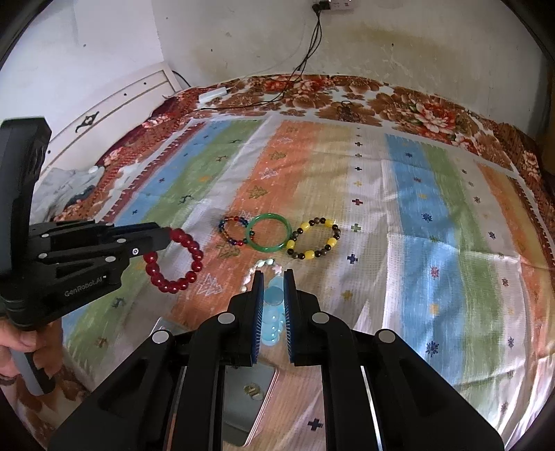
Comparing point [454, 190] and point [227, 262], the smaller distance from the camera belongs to point [227, 262].
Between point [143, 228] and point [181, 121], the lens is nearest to point [143, 228].
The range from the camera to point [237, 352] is 0.065 m.
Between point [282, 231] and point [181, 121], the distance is 0.724 m.
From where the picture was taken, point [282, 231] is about 0.345 m away.
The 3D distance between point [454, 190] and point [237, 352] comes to 0.542 m.
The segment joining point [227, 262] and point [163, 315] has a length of 0.129 m.
